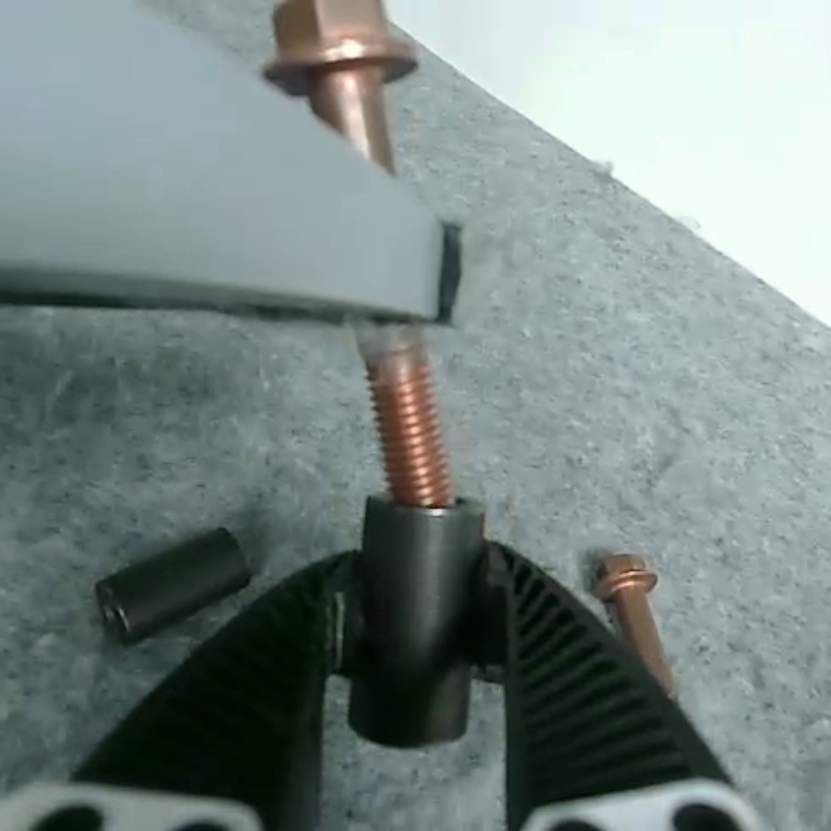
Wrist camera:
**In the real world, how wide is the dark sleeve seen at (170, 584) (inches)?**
0.7

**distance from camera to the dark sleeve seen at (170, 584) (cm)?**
19.4

